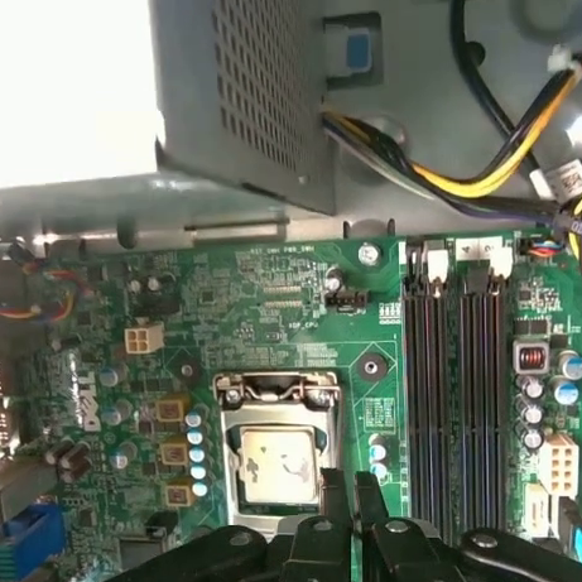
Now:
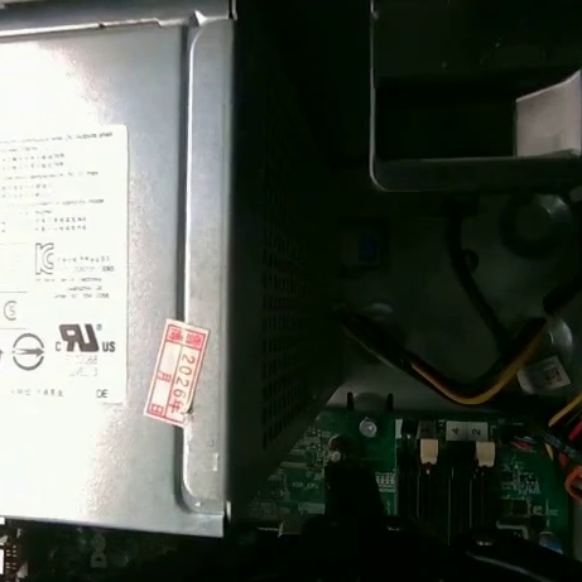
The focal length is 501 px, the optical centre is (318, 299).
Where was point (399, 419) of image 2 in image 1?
[403, 242]
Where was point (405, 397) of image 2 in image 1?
[409, 222]
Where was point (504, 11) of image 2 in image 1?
out of view
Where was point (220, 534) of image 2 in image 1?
[153, 170]
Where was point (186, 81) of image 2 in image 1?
out of view
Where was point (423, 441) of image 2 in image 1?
[430, 255]
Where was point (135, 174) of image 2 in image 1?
out of view
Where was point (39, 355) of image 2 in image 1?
out of view
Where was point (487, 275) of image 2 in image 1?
[497, 71]
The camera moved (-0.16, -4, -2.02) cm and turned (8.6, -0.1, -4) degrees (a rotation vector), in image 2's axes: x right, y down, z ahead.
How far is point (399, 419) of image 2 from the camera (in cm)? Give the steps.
Match in image 1: (403, 242)
Lens distortion: small
With the camera's turn undone = (403, 242) rotated by (-8.6, 0.1, 4) degrees = (405, 323)
Disparity in y = 323 - 419 = -96 px
Pixels from centre = 323 - 299 = 24 px
Depth = (focal length * move down - pixels from centre * move ahead) / disparity = (501 * (-4) - 24 * (-2.02)) / (-96) = (-2004 - (-48.48)) / (-96) = -1955.52 / (-96) = 20.4 cm
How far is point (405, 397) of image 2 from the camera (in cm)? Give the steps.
Match in image 1: (409, 222)
Lens distortion: small
With the camera's turn undone = (409, 222) rotated by (-8.6, 0.1, 4) degrees = (411, 304)
Disparity in y = 304 - 397 = -93 px
Pixels from centre = 304 - 299 = 5 px
Depth = (focal length * move down - pixels from centre * move ahead) / disparity = (501 * (-4) - 5 * (-2.02)) / (-93) = (-2004 - (-10.1)) / (-93) = -1993.9 / (-93) = 21.4 cm
